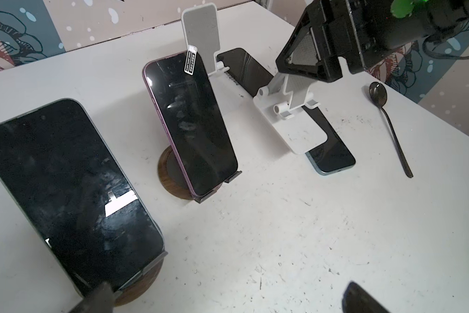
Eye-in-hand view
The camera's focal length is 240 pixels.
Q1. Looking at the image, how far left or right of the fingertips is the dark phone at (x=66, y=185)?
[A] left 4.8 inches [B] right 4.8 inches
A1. A

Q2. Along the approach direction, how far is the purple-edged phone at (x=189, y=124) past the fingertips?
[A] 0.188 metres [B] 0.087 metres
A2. A

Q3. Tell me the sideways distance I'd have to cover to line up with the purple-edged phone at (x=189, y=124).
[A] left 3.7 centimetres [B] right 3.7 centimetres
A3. A

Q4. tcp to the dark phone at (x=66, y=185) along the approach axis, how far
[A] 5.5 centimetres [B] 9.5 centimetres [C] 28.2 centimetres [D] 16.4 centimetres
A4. B

